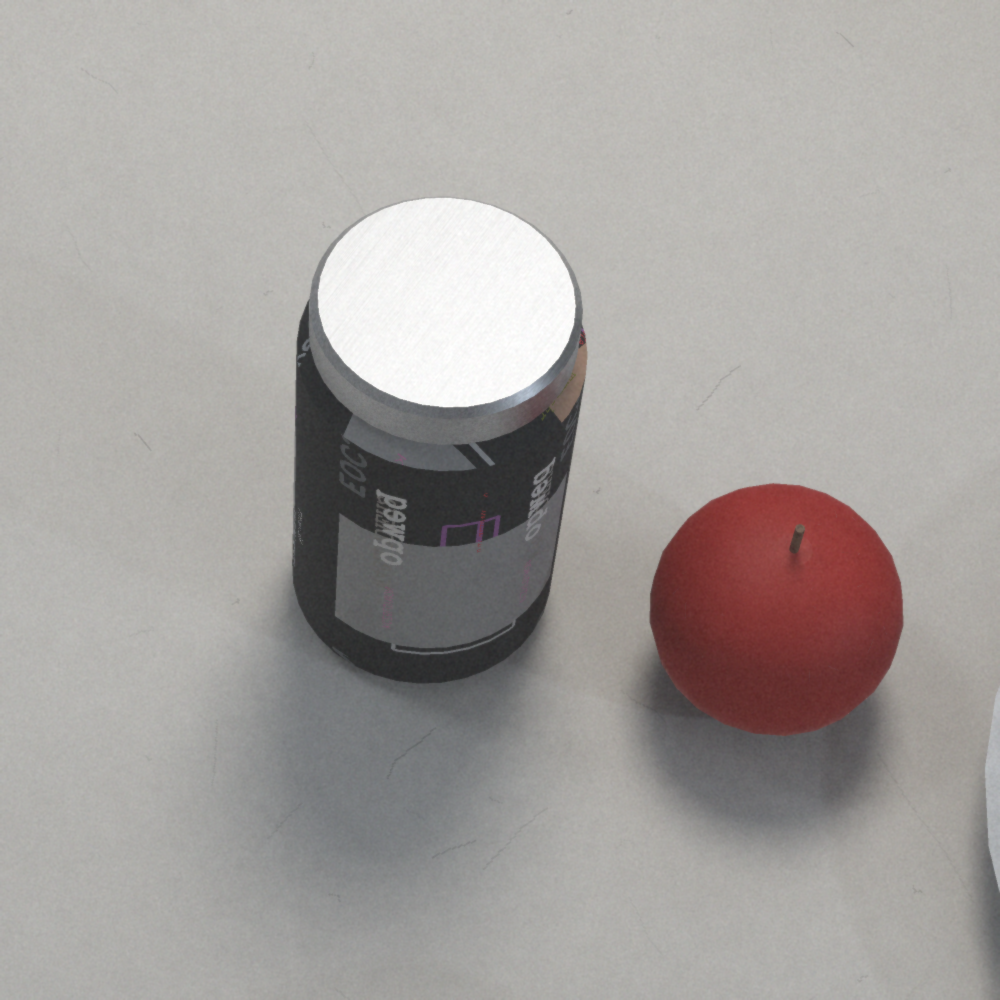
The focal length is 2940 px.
How far does the jar near (434,436) lie from the point of view of this shot?
[a] 0.297 m
[b] 0.689 m
[c] 0.452 m
Answer: b
How far does the camera sit from point (310,495)?
[a] 0.739 m
[b] 1.322 m
[c] 0.413 m
[d] 0.231 m
Answer: a
camera to point (412,549) distance pls
[a] 0.351 m
[b] 0.727 m
[c] 0.082 m
[d] 0.169 m
Answer: b
